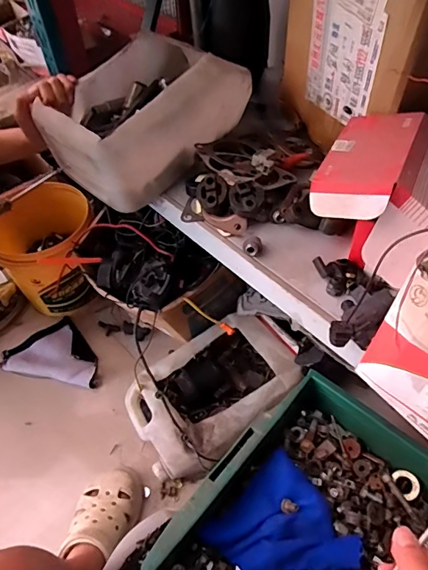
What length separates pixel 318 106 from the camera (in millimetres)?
713

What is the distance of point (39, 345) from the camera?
1057mm

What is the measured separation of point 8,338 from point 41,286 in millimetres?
191

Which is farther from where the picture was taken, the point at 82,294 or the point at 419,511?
the point at 82,294

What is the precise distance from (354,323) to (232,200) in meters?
0.267

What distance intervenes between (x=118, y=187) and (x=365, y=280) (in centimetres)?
39.9

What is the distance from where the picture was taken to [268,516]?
58.8 cm

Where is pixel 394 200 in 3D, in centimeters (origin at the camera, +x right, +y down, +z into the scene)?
(20.4, -9.6, 48.1)

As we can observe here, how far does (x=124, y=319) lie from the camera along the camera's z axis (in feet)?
3.620

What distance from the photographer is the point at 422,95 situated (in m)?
0.592

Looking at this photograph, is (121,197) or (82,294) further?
(82,294)

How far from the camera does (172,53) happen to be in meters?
0.839

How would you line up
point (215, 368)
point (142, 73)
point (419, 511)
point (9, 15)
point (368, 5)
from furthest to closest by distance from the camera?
1. point (9, 15)
2. point (215, 368)
3. point (142, 73)
4. point (419, 511)
5. point (368, 5)

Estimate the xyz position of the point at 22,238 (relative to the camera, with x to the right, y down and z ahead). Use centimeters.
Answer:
(-53.6, -13.1, 119.1)

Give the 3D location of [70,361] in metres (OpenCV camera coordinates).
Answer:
(-0.348, 0.186, 1.030)

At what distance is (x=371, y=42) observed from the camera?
0.558m

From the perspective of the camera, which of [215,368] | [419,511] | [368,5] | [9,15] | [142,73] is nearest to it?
[368,5]

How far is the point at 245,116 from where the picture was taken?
0.838 metres

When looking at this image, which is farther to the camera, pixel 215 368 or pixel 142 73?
pixel 215 368

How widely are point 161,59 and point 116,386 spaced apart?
72.6 centimetres

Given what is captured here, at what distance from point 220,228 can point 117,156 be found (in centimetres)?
18.7

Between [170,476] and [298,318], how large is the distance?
44.5 cm

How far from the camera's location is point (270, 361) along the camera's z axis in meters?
0.875
